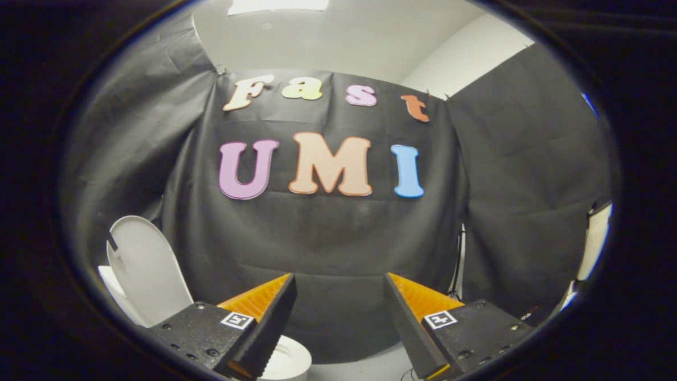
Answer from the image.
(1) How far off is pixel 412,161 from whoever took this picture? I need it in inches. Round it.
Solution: It's 32in away.
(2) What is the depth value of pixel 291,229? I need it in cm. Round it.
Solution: About 65cm from the camera.
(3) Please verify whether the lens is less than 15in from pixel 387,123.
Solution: No.
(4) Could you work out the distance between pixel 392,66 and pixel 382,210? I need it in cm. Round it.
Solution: It's about 265cm.
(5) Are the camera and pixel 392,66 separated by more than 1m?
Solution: Yes.
